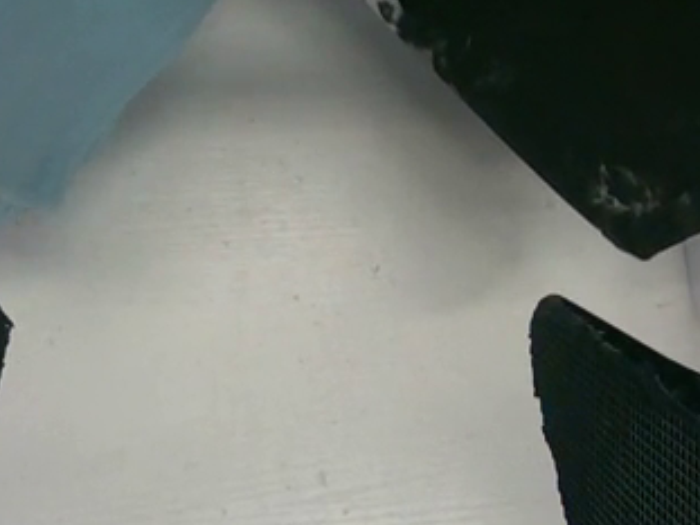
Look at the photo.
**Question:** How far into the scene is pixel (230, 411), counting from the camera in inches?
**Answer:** 16.9 inches.

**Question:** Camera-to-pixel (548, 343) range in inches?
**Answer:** 5.8 inches.

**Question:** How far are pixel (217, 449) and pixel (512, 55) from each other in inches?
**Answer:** 9.0 inches.

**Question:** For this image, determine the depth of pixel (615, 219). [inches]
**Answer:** 14.0 inches.

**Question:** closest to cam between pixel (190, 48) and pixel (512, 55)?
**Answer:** Pixel (512, 55).

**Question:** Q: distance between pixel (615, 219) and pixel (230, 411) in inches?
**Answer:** 7.9 inches.

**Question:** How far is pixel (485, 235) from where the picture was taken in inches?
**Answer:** 18.3 inches.

